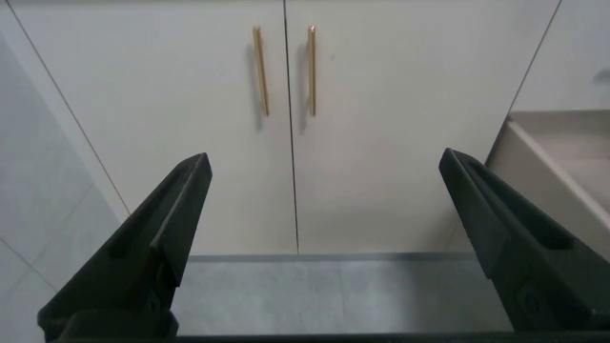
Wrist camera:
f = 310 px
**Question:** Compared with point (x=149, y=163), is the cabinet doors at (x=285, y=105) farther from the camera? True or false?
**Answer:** false

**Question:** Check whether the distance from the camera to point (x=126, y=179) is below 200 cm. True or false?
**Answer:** true

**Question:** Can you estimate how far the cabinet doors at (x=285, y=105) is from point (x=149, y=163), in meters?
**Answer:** 0.318 m

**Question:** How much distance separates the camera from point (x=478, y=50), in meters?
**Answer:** 0.491 m

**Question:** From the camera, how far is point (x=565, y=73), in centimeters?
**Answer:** 51.9 cm

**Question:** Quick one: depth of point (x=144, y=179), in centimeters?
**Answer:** 67.6 cm

